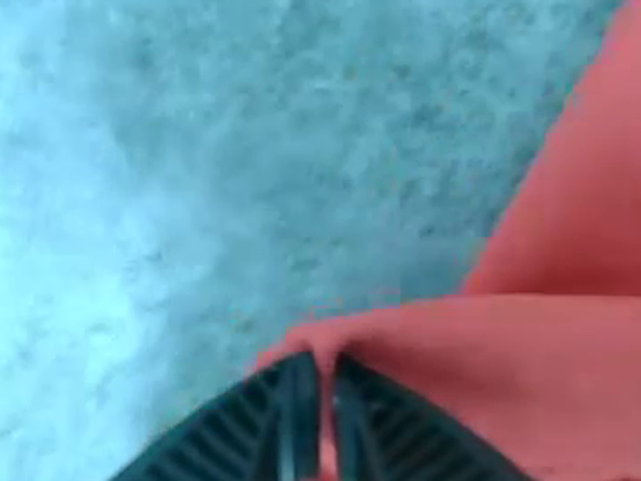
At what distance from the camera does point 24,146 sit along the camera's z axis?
0.553 ft

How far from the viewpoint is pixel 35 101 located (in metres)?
0.165

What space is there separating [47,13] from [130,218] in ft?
0.141

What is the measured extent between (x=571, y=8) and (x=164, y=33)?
0.255 ft

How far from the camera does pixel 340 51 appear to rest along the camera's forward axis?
0.516 ft

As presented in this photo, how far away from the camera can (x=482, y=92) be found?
0.518ft

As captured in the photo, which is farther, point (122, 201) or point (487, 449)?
point (122, 201)

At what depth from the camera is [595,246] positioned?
0.489ft

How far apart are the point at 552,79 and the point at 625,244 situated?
0.035 meters

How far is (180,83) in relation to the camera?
6.37 inches

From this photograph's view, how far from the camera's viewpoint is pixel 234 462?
0.347 ft

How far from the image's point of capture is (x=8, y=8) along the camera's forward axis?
159mm

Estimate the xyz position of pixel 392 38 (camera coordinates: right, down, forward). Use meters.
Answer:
(0.014, -0.039, 0.156)

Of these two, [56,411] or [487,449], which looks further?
[56,411]

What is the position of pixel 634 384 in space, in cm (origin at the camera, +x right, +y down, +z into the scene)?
(5.5, 2.5, 14.1)

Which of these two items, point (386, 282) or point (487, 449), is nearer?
point (487, 449)

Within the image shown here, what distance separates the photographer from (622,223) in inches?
5.76

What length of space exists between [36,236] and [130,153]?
28 millimetres

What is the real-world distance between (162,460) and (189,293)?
0.244 ft

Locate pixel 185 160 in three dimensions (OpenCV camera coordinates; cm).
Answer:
(-2.7, -1.6, 16.7)
